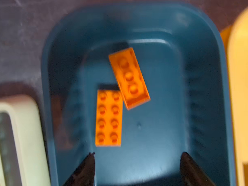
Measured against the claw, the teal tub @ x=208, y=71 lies right.
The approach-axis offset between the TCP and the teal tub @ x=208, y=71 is 7.3 centimeters.
